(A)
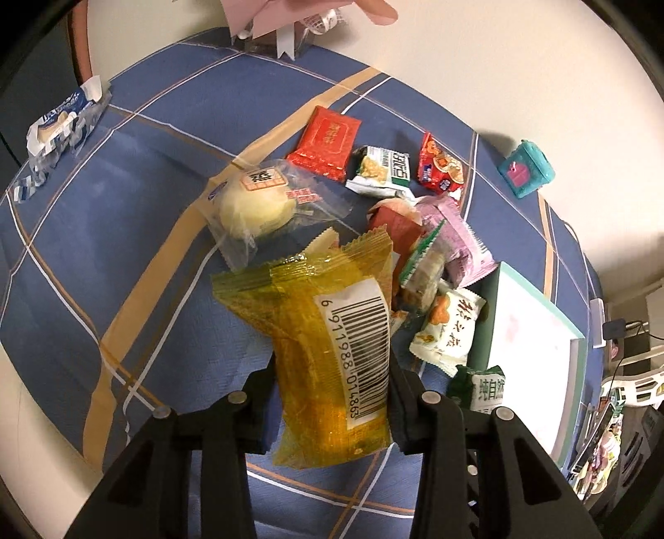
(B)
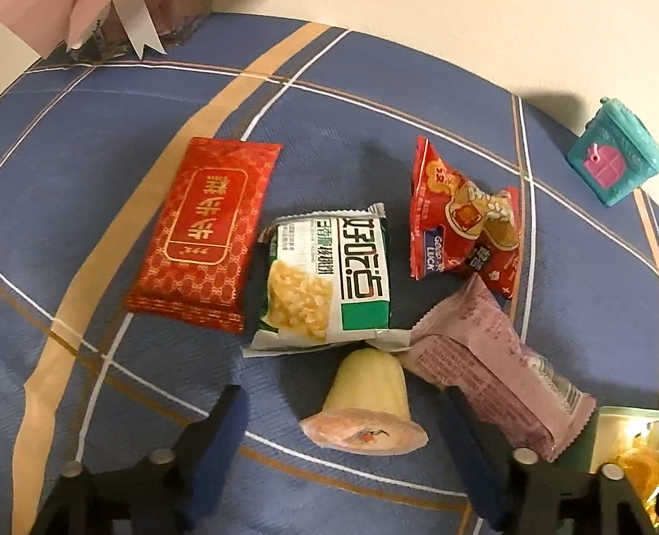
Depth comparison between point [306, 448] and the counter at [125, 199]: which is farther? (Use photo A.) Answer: The counter at [125, 199]
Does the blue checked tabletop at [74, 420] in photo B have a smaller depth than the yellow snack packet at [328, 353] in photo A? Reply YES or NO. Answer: NO
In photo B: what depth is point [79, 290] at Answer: Roughly 13.9 centimetres
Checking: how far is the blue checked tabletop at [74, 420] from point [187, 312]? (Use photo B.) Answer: Roughly 8.3 centimetres
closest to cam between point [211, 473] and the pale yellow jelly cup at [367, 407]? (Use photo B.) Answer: Point [211, 473]
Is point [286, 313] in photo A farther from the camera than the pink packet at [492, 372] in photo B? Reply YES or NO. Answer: NO
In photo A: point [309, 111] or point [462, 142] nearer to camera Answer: Point [309, 111]
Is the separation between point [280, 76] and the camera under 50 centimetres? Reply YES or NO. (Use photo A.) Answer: YES
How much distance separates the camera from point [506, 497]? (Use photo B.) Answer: Roughly 5.5 centimetres
